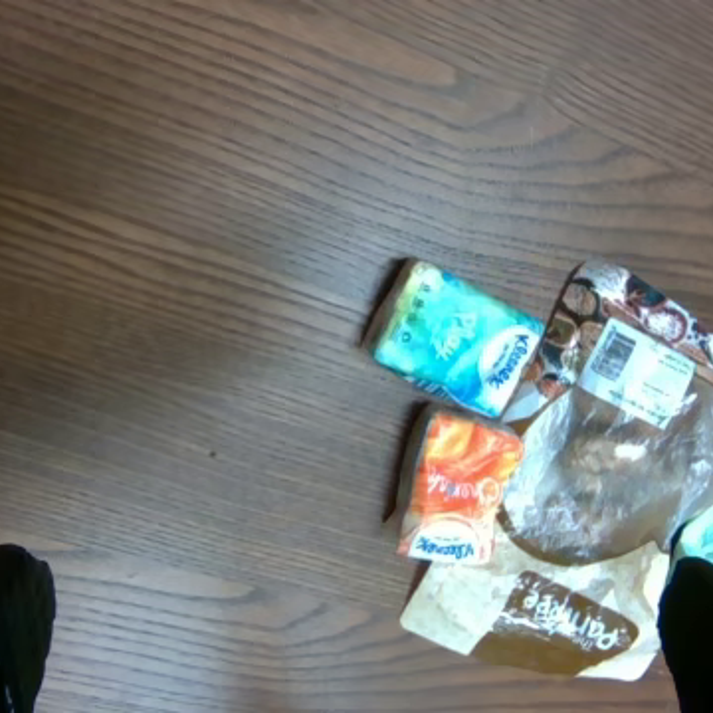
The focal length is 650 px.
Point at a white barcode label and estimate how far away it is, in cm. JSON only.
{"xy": [636, 375], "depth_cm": 32.6}
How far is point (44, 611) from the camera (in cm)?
10.0
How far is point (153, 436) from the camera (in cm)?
31.8
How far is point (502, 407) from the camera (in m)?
0.32
